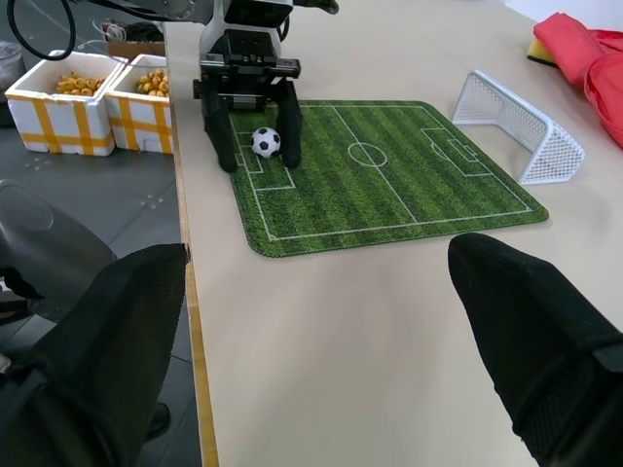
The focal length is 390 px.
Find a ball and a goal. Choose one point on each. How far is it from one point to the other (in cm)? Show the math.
Ball: at (265, 140), depth ≈ 28.5 cm
Goal: at (485, 102), depth ≈ 39.0 cm
Offset across the image ≈ 22.3 cm
Depth offset = 39.0 - 28.5 = 10.5 cm
Total distance = √(offset across the image² + depth offset²) = √(22.3² + 10.5²) = 24.6 cm
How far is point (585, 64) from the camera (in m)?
0.502
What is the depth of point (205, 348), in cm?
17.5
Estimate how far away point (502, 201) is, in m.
0.294
